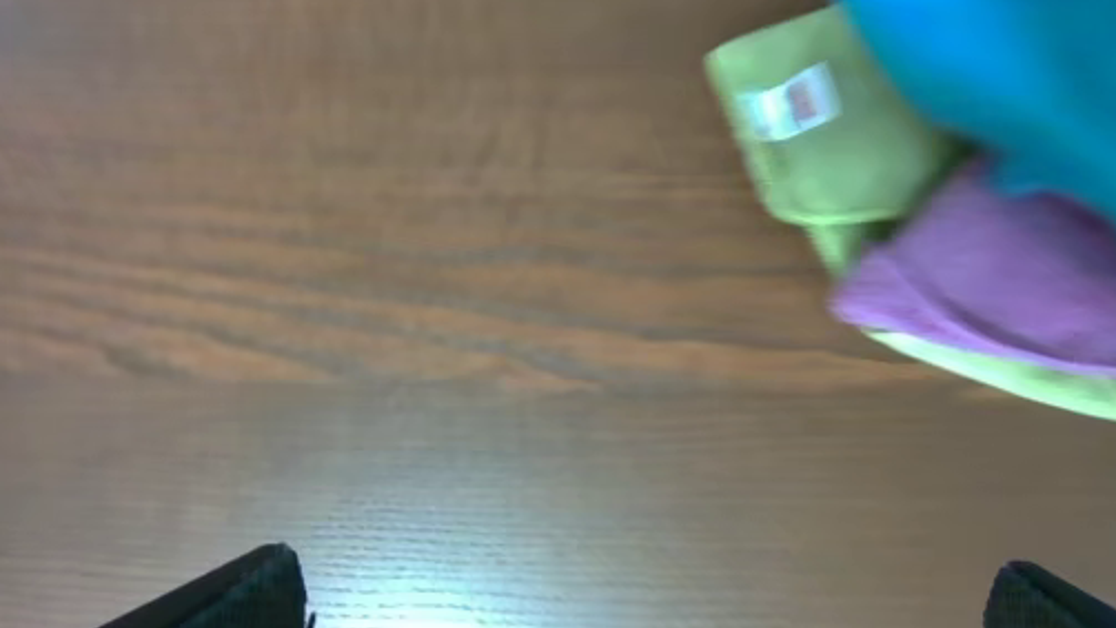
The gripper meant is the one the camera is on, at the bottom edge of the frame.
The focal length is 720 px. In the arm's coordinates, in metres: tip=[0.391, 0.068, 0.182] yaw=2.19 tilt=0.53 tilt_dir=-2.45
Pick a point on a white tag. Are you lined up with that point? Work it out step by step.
White tag: at (793, 107)
Where the gripper would land: (663, 487)
Gap right in the image: about 0.048 m
Gap up in the image: about 0.144 m
Image right, in the arm's axes = (cos(yaw), sin(yaw)) = (cos(2.19), sin(2.19)) = (-0.580, 0.814)
Image up, in the arm's axes = (-sin(yaw), cos(yaw)) = (-0.814, -0.580)
Move = gap right * image right + gap up * image up = 0.048 * (-0.580, 0.814) + 0.144 * (-0.814, -0.580) = (-0.145, -0.044) m
New position = tip + move = (0.391, 0.068) + (-0.145, -0.044) = (0.246, 0.024) m
Length of the move = sqrt((-0.145)^2 + (-0.044)^2) = 0.152 m
Lined up (within 0.02 m)? 0.152 >= 0.02, so no
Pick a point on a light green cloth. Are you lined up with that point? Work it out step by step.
Light green cloth: at (841, 176)
Where the gripper would land: (663, 487)
Gap right in the image: about 0.067 m
Gap up in the image: about 0.118 m
Image right, in the arm's axes = (cos(yaw), sin(yaw)) = (cos(2.19), sin(2.19)) = (-0.580, 0.814)
Image up, in the arm's axes = (-sin(yaw), cos(yaw)) = (-0.814, -0.580)
Move = gap right * image right + gap up * image up = 0.067 * (-0.580, 0.814) + 0.118 * (-0.814, -0.580) = (-0.135, -0.014) m
New position = tip + move = (0.391, 0.068) + (-0.135, -0.014) = (0.256, 0.054) m
Length of the move = sqrt((-0.135)^2 + (-0.014)^2) = 0.136 m
Lined up (within 0.02 m)? 0.136 >= 0.02, so no
